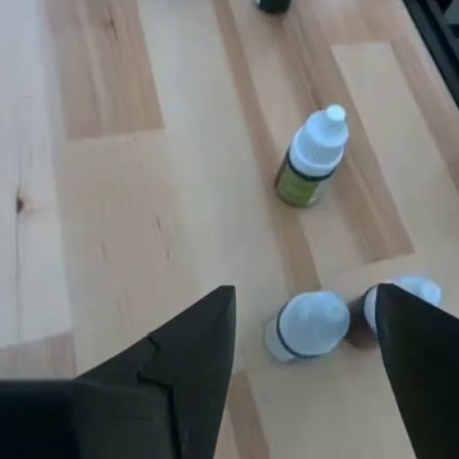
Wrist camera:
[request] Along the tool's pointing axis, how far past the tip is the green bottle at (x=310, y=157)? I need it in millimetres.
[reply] about 43 millimetres
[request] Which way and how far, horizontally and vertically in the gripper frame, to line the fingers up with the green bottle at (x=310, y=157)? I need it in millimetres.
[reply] 3 millimetres to the right / 32 millimetres up
